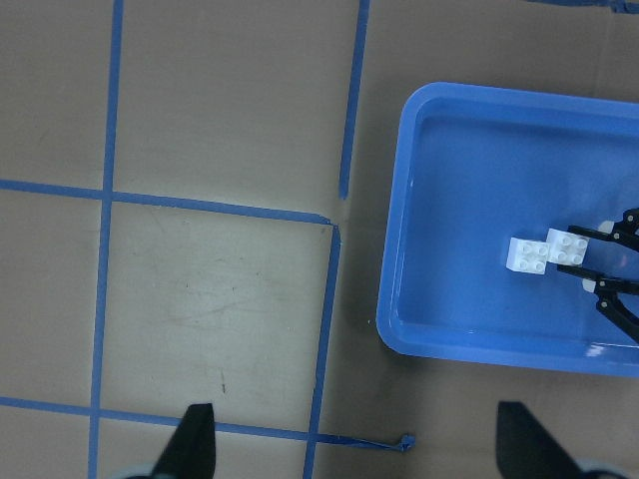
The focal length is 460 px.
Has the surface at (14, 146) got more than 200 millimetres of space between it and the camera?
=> yes
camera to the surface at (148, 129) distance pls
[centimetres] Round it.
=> 47 centimetres
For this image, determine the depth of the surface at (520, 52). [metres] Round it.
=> 0.46 metres
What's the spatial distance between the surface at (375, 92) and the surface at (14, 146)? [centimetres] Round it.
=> 38 centimetres
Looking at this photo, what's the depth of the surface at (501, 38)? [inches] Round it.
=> 18 inches
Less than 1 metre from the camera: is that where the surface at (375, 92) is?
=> yes
